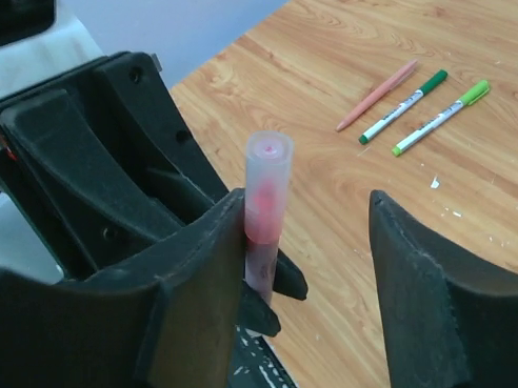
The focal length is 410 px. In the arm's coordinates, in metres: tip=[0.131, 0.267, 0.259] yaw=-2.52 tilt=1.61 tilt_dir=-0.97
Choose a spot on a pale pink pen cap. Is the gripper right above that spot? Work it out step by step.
Pale pink pen cap: at (270, 147)
Going straight down, the gripper lands at: (401, 373)
Offset right in the image ≈ 0.007 m, after correcting for the viewing angle (in raw pixels, the point is left of the landing spot)
Offset up in the image ≈ -0.010 m, after correcting for the viewing angle (in raw pixels, the point is above the landing spot)
Image right, in the arm's axes = (cos(yaw), sin(yaw)) = (cos(-2.52), sin(-2.52)) = (-0.813, -0.582)
Image up, in the arm's axes = (-sin(yaw), cos(yaw)) = (0.582, -0.813)
Move = offset right × image right + offset up × image up = 0.007 × (-0.813, -0.582) + (-0.010) × (0.582, -0.813) = (-0.012, 0.004) m
New position = tip + move = (0.131, 0.267) + (-0.012, 0.004) = (0.119, 0.271) m
Distance to move = √((-0.012)² + 0.004²) = 0.013 m
Lined up (within 0.02 m)? 0.013 < 0.02, so yes
